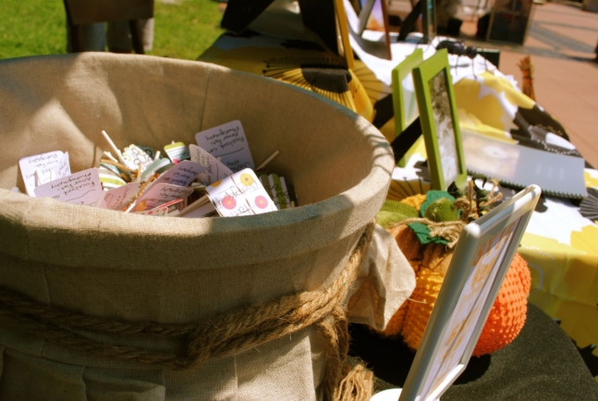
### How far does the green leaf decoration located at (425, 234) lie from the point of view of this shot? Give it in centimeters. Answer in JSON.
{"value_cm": 93.5}

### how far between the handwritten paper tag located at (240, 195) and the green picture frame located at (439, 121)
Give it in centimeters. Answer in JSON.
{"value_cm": 51.4}

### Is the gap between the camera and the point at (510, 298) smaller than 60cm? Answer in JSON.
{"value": false}

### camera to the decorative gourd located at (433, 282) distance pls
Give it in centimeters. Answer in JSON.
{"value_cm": 93.4}

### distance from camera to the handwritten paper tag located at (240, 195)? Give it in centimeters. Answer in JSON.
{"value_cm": 82.6}

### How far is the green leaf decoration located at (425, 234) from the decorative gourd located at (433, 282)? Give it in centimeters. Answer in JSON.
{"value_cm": 6.0}

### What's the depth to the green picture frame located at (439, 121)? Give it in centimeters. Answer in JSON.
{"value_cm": 123.1}

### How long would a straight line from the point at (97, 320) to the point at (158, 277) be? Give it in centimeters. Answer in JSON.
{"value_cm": 6.9}

